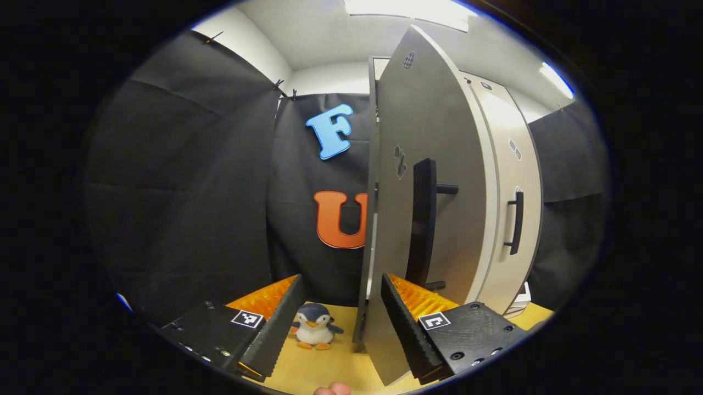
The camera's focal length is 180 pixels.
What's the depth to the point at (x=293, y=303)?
~10.3 cm
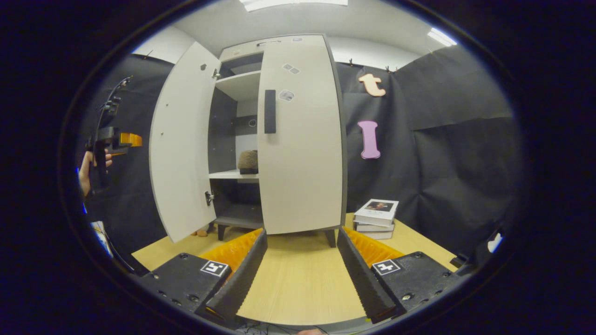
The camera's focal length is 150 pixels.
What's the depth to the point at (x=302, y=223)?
~44.7 cm
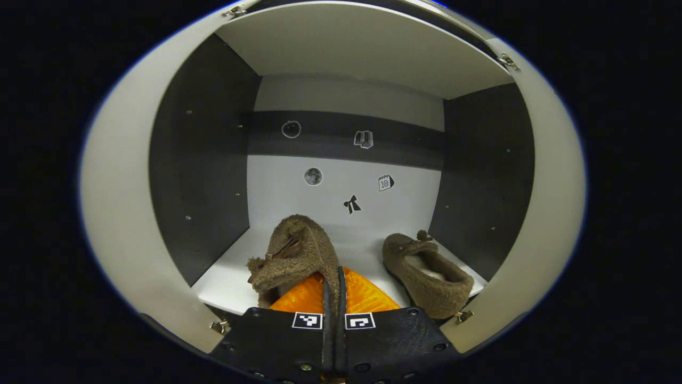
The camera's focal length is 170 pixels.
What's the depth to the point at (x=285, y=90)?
~30.5 cm
